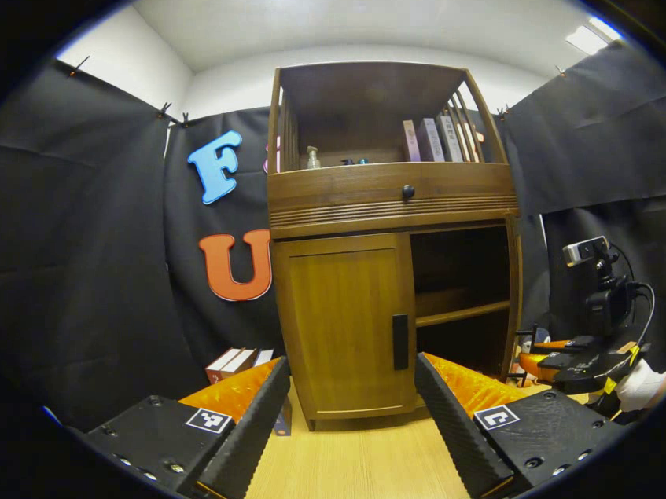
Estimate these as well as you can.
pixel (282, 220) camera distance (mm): 469
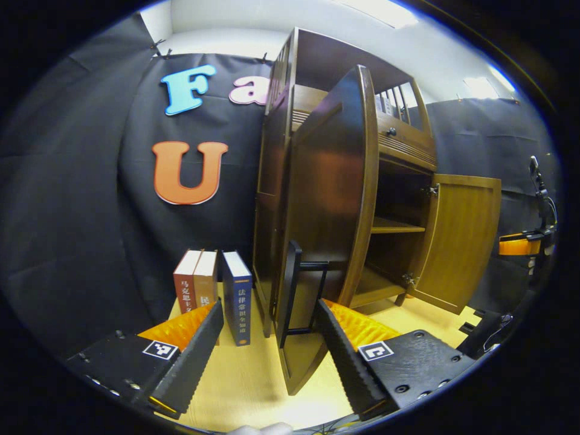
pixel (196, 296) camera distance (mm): 317
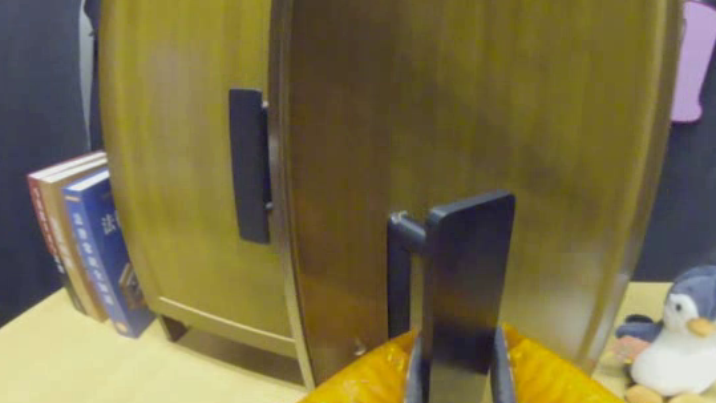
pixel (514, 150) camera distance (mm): 192
